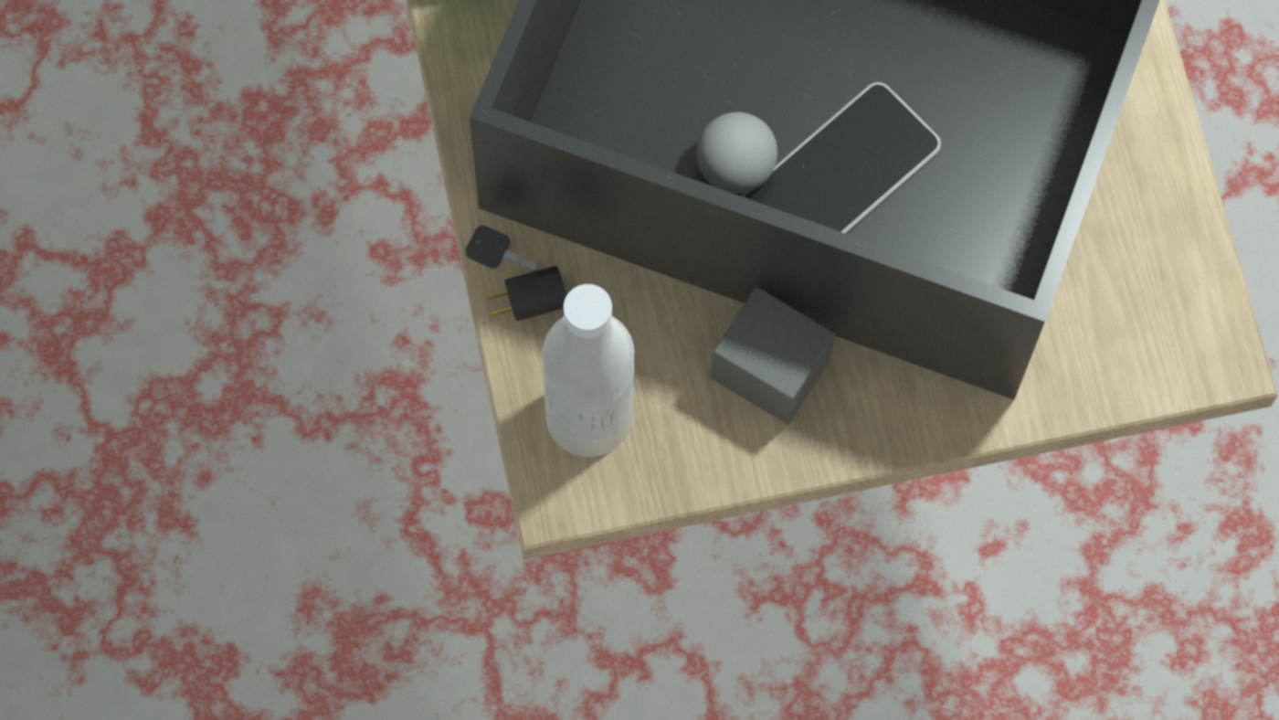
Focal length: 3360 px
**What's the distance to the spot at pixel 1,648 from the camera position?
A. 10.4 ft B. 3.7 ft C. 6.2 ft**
A. 10.4 ft

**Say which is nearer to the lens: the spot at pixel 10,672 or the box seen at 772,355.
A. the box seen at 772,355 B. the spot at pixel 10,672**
A. the box seen at 772,355

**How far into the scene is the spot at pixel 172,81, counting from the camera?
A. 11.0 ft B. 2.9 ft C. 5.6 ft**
A. 11.0 ft

